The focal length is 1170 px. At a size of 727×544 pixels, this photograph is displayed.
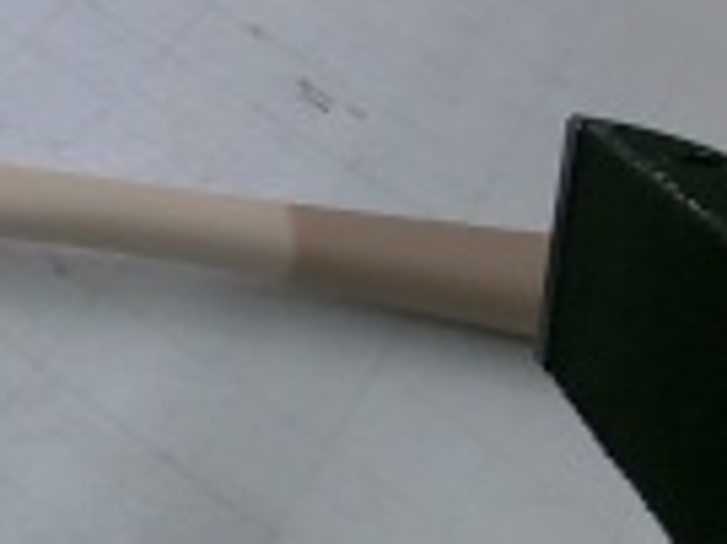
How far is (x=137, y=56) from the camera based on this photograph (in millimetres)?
244

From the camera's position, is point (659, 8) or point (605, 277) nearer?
point (605, 277)

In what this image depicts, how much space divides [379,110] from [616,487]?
0.088 metres

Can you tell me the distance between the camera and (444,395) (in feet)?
0.739

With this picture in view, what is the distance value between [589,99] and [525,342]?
7.3 centimetres

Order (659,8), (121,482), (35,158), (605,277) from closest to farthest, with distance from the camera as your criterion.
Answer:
(605,277) < (121,482) < (35,158) < (659,8)

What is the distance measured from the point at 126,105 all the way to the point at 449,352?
0.261ft

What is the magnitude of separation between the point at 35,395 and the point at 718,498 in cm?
12.8

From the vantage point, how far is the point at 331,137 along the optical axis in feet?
0.824

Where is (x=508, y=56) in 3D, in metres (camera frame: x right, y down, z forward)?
(0.032, -0.050, 0.284)

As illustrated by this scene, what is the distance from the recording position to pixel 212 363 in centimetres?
21.1

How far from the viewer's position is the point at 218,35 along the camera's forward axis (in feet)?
0.842

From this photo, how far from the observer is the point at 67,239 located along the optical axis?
0.663ft

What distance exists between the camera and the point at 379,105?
0.858 ft

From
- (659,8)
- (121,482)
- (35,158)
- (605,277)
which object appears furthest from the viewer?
(659,8)

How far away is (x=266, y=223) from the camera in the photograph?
0.209 m

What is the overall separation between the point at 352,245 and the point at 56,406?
0.195ft

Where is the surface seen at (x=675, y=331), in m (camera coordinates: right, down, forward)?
(0.022, 0.004, 0.097)

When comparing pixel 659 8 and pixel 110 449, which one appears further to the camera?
pixel 659 8

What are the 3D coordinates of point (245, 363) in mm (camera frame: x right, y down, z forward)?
(-22, 16, 214)

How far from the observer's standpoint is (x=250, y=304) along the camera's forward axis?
0.221 meters

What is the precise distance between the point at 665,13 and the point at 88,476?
196 mm

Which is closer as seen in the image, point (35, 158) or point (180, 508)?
point (180, 508)
